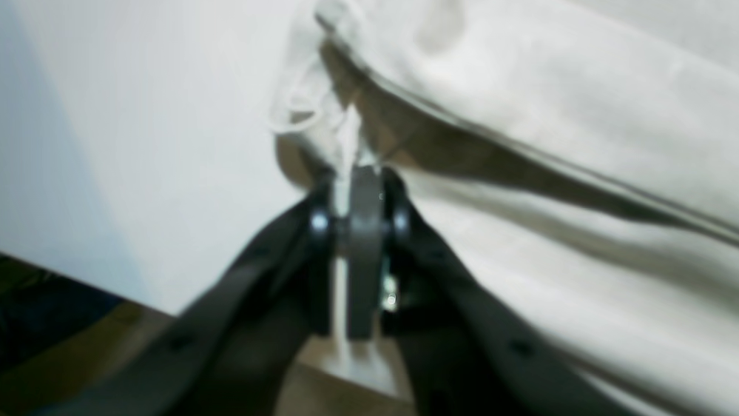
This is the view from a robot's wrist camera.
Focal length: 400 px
[request] For this image, determine the depth of the point at (x=121, y=199). I need it in centimeters. Answer in a sentence.
[reply] I'd say 14.4 cm.
[request] what depth is the point at (x=173, y=58) at
I need it in centimeters. Tell me briefly.
[reply] About 12.9 cm.
[request] Estimate how far from the lens the point at (x=179, y=51) is. I need it in centimeters. Tell me briefly.
[reply] Somewhere near 12.8 cm.
[request] Please give distance of the point at (x=121, y=199) from the point at (x=567, y=25). I need it in centimeters. Answer in a sentence.
[reply] I'd say 15.3 cm.
[request] From the camera, how far is the point at (x=567, y=25)? I need it in centimeters. Answer in a sentence.
[reply] The point at (x=567, y=25) sits about 10.5 cm away.
[request] Depth to the point at (x=328, y=66), please. I need it in centimeters. Tell me briefly.
[reply] Close to 11.7 cm.
[request] Work out how far the point at (x=394, y=28) is from the camera's viewpoint. I need it in centimeters. Tell me briefly.
[reply] Estimated at 10.8 cm.
[request] what depth is the point at (x=729, y=35) at
I need it in centimeters. Tell me briefly.
[reply] Maybe 9.9 cm.
